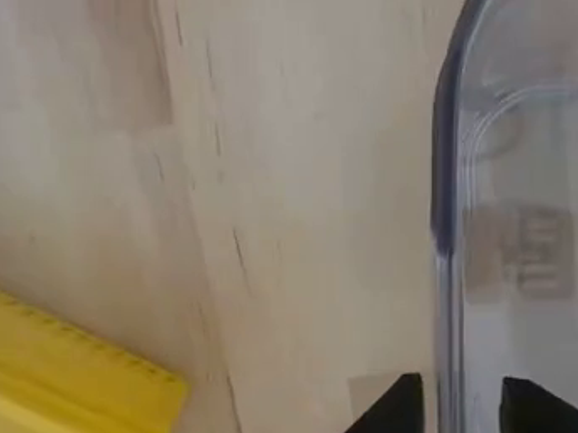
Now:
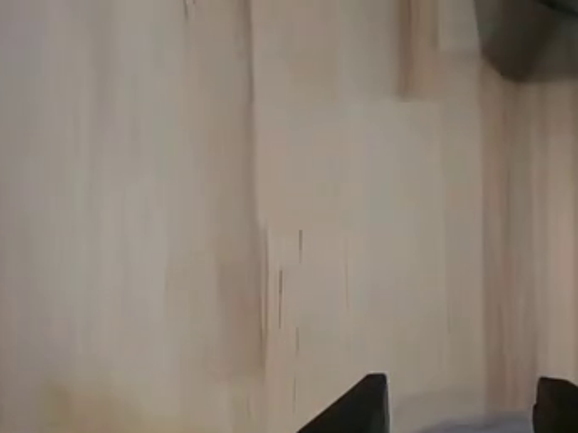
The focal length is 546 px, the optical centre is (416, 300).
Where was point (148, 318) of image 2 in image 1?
[1, 51]
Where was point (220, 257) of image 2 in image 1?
out of view
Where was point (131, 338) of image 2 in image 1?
out of view
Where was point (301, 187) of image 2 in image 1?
out of view
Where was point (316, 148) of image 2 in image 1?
out of view
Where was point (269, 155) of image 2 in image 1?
out of view
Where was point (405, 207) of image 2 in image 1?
out of view
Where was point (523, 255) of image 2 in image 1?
out of view
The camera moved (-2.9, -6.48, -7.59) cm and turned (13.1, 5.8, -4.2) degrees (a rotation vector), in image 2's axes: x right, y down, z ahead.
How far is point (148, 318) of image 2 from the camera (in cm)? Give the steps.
Match in image 1: (1, 51)
Lens distortion: small
Without the rotation = (1, 51) rotated by (-13.1, -5.8, 4.2) degrees = (-38, 145)
Shift in x = -38 - 148 = -186 px
Pixels from centre = -38 - 416 = -454 px
Depth = (focal length * move right - pixels from centre * move ahead) / shift = (546 * (-2.9) - (-454) * (-7.59)) / (-186) = (-1583.4 - 3445.86) / (-186) = -5029.26 / (-186) = 27.0 cm
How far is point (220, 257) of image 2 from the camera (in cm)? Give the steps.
Match in image 1: out of view, so can't triangulate
Depth: about 27.0 cm
